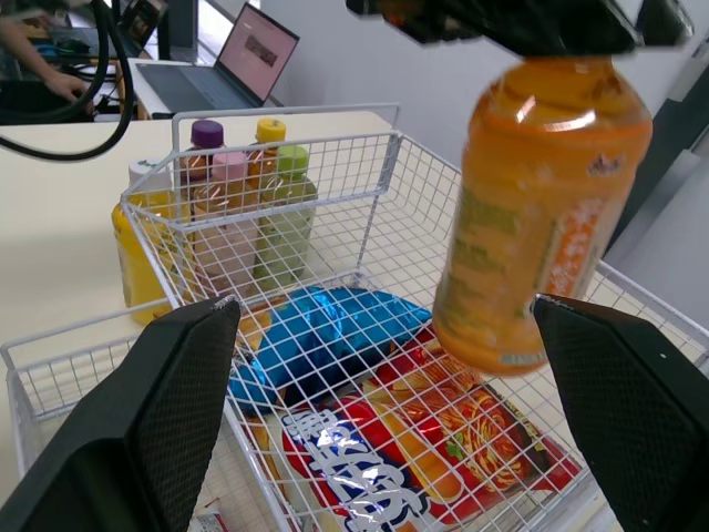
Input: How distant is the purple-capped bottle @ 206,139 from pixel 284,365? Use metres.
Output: 0.239
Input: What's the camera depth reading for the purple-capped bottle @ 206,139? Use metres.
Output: 0.408
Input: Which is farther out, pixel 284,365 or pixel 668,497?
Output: pixel 284,365
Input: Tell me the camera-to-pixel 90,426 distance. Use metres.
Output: 0.057
